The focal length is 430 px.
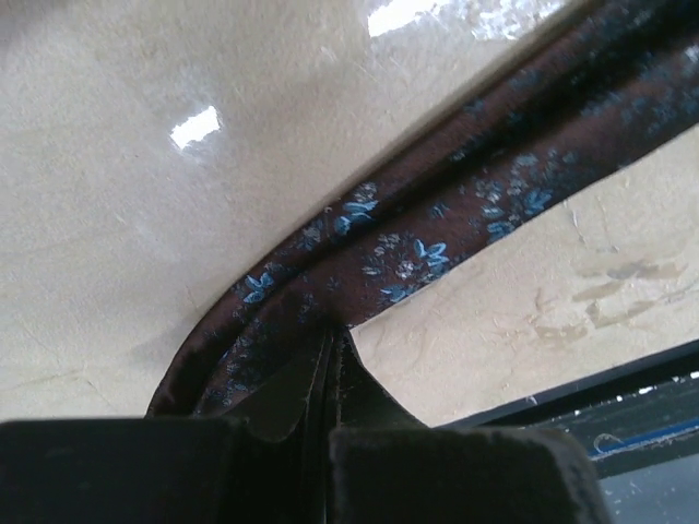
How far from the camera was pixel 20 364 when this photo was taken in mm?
155

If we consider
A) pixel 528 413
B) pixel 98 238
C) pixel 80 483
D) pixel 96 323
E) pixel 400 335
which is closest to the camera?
pixel 80 483

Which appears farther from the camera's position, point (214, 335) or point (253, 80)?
point (214, 335)

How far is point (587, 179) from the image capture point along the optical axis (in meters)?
0.113

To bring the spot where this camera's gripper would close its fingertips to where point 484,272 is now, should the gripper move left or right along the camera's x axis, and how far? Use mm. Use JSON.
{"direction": "right", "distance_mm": 53}

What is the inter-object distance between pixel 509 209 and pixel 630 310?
0.102 meters

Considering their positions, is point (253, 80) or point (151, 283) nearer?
point (253, 80)

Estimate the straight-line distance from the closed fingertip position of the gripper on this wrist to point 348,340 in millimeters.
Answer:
21

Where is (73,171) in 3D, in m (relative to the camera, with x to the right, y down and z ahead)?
(-0.072, -0.024, 0.107)

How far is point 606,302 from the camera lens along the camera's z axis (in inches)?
6.74

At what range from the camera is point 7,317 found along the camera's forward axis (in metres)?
0.138

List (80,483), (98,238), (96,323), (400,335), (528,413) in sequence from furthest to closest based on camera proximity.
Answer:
(528,413)
(400,335)
(96,323)
(98,238)
(80,483)

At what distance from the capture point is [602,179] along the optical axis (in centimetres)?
11.7

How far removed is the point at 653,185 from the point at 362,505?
0.145 metres

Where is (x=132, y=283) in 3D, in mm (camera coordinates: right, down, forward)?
(-71, 6, 134)

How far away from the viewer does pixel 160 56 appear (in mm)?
91

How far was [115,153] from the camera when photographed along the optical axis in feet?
0.344

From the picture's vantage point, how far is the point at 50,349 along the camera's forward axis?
15.1 cm

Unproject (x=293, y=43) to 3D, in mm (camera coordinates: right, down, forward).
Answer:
(-14, -49, 93)

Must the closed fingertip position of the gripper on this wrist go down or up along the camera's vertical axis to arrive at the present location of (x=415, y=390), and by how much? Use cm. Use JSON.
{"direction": "down", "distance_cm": 3.4}

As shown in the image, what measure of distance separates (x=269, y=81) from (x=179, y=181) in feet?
0.120

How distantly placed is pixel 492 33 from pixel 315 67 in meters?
0.041

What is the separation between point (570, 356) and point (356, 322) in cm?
11.6

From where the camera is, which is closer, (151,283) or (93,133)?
(93,133)

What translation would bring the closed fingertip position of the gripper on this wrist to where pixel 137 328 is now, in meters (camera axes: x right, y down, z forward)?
(-0.069, -0.002, 0.000)

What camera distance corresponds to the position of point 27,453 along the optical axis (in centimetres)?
3.1

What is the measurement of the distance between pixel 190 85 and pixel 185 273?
6.0cm
